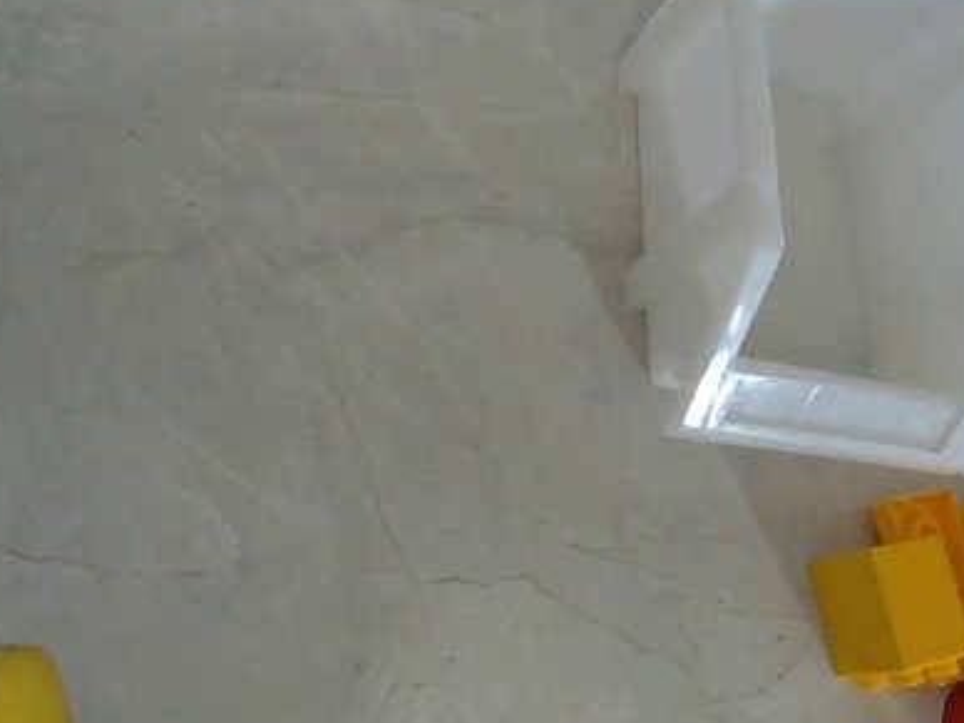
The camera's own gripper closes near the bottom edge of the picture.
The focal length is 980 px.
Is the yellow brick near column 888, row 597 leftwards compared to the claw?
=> no
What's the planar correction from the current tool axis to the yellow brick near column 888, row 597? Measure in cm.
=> right 10.7 cm, down 13.6 cm
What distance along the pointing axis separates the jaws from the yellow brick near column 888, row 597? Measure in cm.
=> about 16.8 cm
